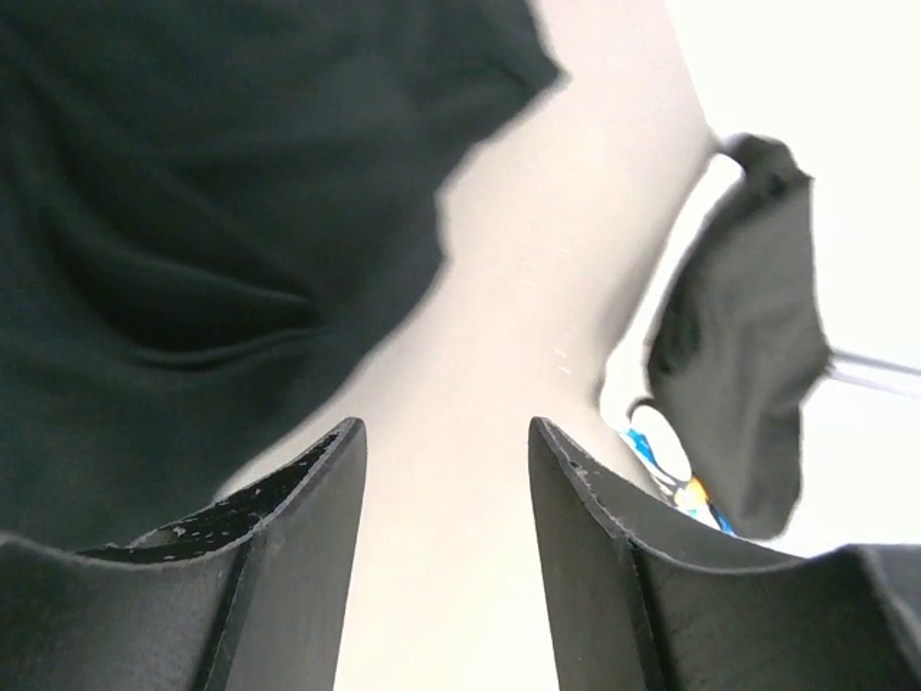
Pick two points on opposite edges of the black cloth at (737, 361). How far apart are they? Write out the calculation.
Real span ≈ 22.7 cm
Edges: (709, 493), (785, 146)
Span in the image = √((785 − 709)² + (493 − 146)²) = 355 px
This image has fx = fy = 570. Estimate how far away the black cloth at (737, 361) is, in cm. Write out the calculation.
Depth = focal length × real span ÷ span in the image = 570 × 22.7 ÷ 355 = 36.4 cm
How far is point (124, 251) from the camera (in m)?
0.146
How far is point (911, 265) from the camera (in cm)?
37.6
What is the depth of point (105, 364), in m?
0.149
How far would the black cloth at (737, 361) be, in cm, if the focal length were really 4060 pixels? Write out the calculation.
Depth = focal length × real span ÷ span in the image = 4060 × 22.7 ÷ 355 = 259.6 cm
